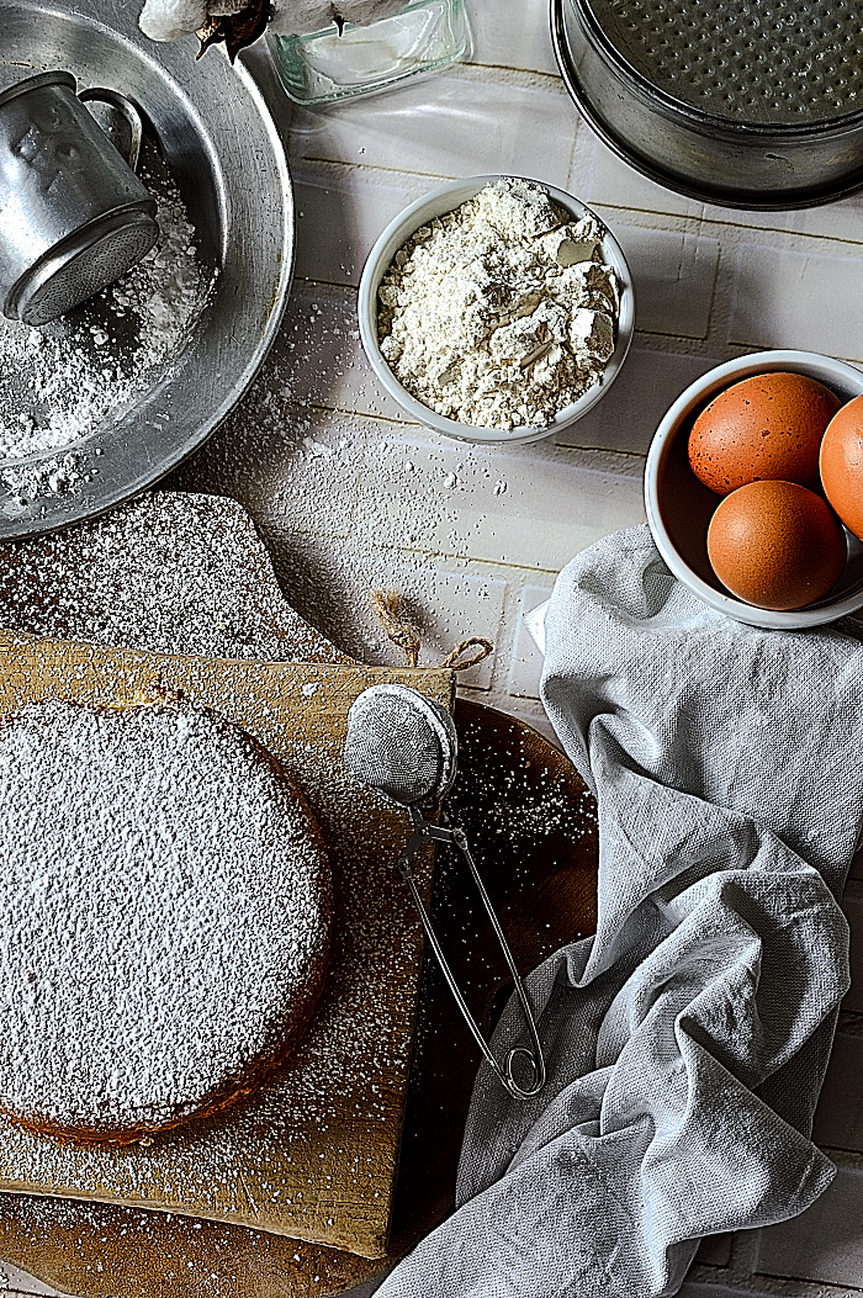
Based on the photo, the length of the brown egg near (762, 433) is estimated at 0.055 m.
The span of the brown egg near (762, 433) from edge to edge is 0.036 m.
For the white ceramic bowl near (401, 238), the width is 0.099 m.
